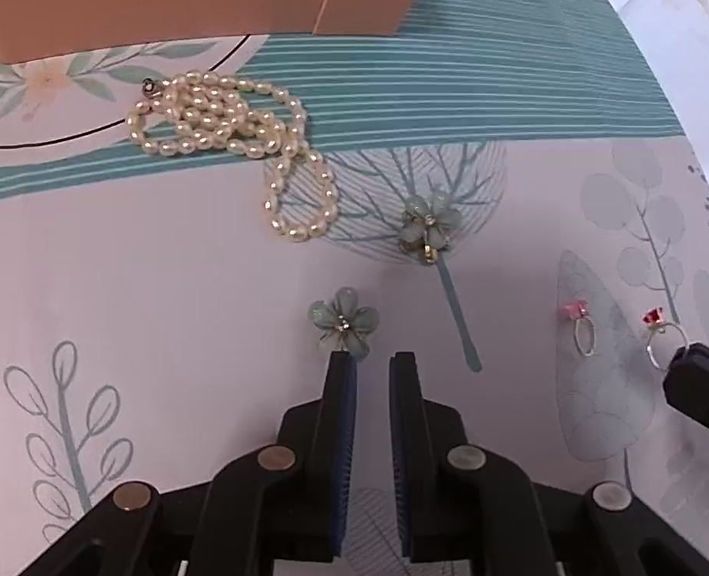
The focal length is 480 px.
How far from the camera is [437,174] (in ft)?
0.571

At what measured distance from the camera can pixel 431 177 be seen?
0.173 m

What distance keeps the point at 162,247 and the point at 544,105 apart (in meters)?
0.182

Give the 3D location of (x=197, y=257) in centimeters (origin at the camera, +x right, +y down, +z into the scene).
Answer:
(-4.8, -0.9, 14.1)

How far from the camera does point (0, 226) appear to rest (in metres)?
0.122

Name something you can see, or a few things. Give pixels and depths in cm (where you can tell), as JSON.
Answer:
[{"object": "flower clip", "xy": [346, 321], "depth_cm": 15.0}, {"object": "pink ring", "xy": [579, 320]}, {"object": "red ring", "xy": [658, 329]}]

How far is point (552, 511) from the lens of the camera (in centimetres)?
6.8

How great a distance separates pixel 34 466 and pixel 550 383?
0.582ft

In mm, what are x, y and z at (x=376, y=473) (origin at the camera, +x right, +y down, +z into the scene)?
(6, 58, 141)

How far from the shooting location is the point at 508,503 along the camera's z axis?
68 mm

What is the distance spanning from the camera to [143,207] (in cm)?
13.9

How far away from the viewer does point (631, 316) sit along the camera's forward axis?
0.615ft

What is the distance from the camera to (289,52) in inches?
6.64

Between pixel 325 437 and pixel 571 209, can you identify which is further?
pixel 571 209

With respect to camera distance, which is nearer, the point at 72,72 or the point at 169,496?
the point at 169,496

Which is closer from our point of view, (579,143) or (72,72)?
(72,72)

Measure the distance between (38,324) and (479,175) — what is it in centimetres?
16.7

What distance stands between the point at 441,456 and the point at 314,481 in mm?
23
